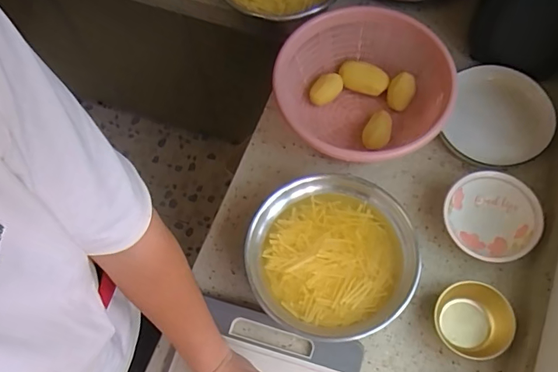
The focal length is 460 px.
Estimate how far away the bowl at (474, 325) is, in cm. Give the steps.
Edge pixels: (433, 321), (516, 321)
Actual size ≈ 12.7 cm
Size in the image = 516 − 433 = 83 px
Depth = focal length × actual size ÷ size in the image = 460 × 12.7 ÷ 83 = 70.4 cm
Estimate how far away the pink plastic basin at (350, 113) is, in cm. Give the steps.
Edge pixels: (272, 83), (456, 83)
Actual size ≈ 31.4 cm
Size in the image = 456 − 272 = 184 px
Depth = focal length × actual size ÷ size in the image = 460 × 31.4 ÷ 184 = 78.5 cm
